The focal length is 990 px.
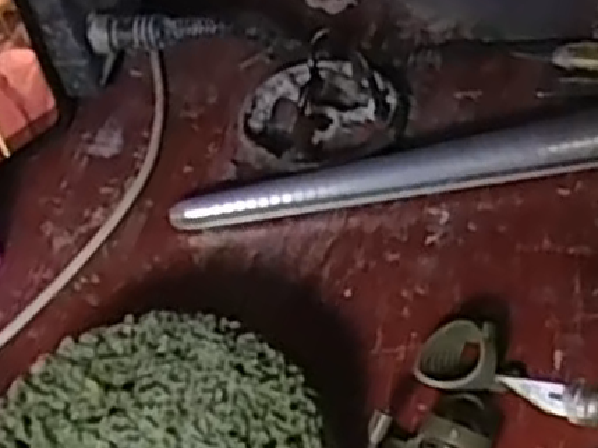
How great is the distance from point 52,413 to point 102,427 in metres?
0.02

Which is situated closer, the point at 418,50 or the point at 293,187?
the point at 293,187

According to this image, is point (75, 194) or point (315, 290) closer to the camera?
point (315, 290)

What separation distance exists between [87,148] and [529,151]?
0.19 meters

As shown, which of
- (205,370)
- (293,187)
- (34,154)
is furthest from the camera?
(34,154)

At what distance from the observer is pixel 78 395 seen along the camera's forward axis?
0.30 meters

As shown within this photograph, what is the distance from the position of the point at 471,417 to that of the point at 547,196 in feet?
0.35

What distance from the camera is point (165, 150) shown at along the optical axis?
1.401ft

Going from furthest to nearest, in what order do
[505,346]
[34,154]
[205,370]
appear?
[34,154], [505,346], [205,370]

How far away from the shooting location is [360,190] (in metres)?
0.39

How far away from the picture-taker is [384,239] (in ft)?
1.26

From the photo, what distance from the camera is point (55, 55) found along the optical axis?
417 millimetres

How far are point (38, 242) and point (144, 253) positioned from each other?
0.04 meters

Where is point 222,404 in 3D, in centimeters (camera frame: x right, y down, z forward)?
(-2.1, 5.1, 29.4)

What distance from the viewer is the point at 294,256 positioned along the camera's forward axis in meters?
0.38

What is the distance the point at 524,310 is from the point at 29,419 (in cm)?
16.9

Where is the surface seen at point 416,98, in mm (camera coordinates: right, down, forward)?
(52, -55, 431)

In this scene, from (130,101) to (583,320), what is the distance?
22.0 centimetres

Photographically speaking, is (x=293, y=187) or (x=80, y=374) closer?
(x=80, y=374)

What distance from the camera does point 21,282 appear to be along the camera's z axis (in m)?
0.39

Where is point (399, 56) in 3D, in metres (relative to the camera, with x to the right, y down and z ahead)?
(0.046, -0.076, 0.444)

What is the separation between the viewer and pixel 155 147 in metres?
0.43

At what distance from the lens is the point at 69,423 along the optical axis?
29.6 centimetres
